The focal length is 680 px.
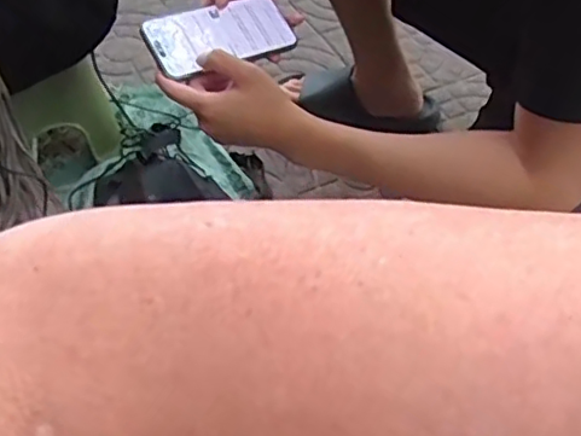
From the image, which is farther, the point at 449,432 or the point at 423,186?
the point at 423,186

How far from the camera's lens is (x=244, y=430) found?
0.447 ft

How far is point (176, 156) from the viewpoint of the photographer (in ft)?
3.572

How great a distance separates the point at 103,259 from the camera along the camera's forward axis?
15.7 centimetres

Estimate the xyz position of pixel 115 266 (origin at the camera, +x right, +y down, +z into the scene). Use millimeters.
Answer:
(-40, 11, 156)

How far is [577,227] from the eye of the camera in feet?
0.442

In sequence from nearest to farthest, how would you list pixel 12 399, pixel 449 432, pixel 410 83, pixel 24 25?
pixel 449 432 < pixel 12 399 < pixel 24 25 < pixel 410 83

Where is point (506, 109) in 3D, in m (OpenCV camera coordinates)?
(0.270, -0.136, 0.855)

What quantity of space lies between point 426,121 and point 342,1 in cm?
25.9

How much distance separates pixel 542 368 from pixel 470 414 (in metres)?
0.014

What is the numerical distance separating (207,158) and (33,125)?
0.262m

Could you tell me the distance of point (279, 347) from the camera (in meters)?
0.137

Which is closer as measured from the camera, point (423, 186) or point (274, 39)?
point (423, 186)

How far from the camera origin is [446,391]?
11.9 centimetres

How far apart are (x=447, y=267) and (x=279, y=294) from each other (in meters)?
0.034

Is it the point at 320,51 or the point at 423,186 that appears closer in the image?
the point at 423,186

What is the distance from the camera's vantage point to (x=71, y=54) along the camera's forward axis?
100.5 centimetres

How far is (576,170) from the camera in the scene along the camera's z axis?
0.595 meters

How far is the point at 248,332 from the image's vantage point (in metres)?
0.141

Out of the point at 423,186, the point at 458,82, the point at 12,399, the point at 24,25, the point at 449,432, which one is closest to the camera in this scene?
the point at 449,432

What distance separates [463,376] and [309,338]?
31mm

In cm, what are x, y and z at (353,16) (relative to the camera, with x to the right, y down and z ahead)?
(9.3, -30.0, 101.1)

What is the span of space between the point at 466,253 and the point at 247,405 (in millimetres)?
53
